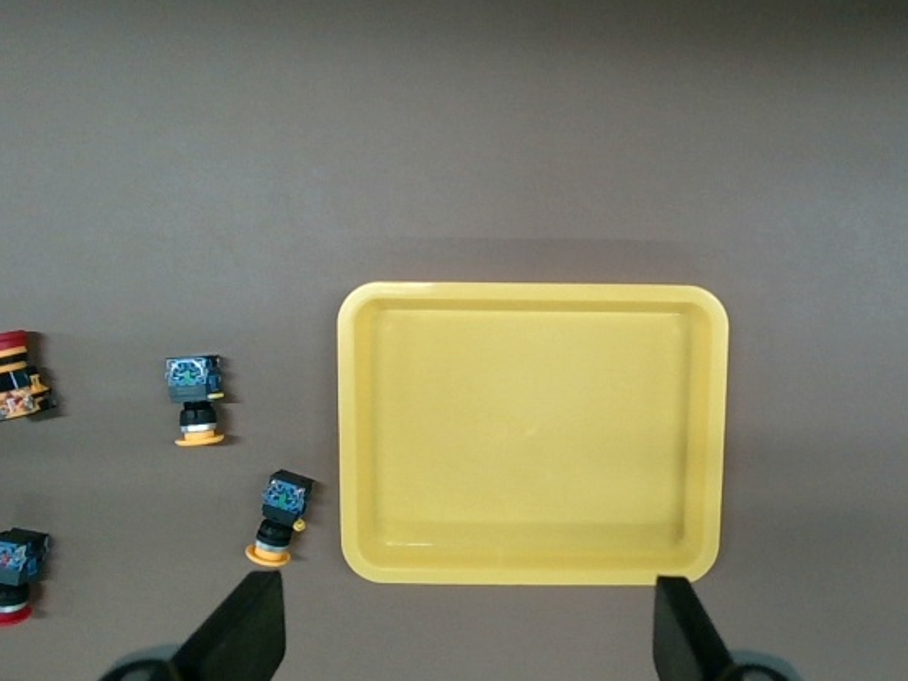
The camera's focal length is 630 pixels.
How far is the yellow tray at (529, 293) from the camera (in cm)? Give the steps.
Real size ≈ 33.5 cm
Edges: (339, 432), (724, 435)
Apparent size = √((724 − 339)² + (435 − 432)²) = 385 px
Distance = focal length × real size ÷ apparent size = 630 × 33.5 ÷ 385 = 54.8 cm
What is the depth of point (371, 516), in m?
0.58
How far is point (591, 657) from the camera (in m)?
0.59
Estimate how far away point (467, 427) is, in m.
0.57
